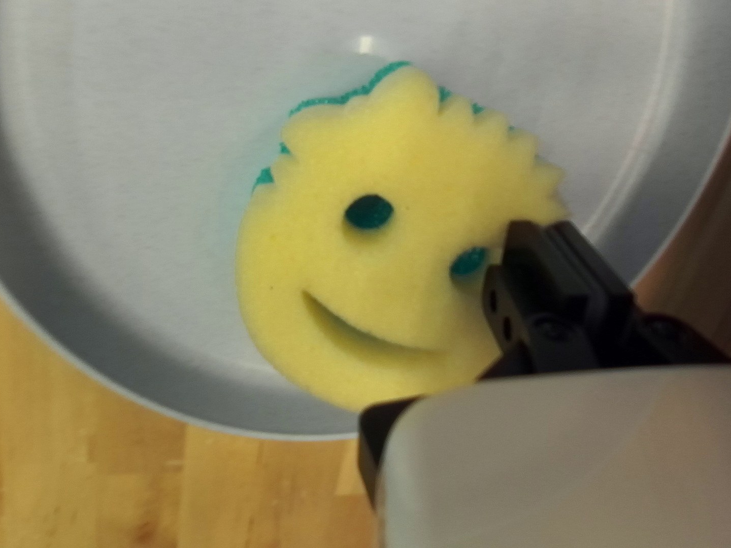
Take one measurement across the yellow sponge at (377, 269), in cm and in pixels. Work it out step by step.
True size ≈ 9.8 cm
Opposite edges: (316, 396), (461, 97)
Apparent size = √((461 − 316)² + (396 − 97)²) = 332 px
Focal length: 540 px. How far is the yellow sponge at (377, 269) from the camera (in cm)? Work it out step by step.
Depth = focal length × true size ÷ apparent size = 540 × 9.8 ÷ 332 = 15.9 cm
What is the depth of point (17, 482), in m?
0.217
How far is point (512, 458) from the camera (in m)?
0.068
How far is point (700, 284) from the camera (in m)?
0.248
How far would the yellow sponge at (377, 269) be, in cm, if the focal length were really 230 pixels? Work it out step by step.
Depth = focal length × true size ÷ apparent size = 230 × 9.8 ÷ 332 = 6.8 cm
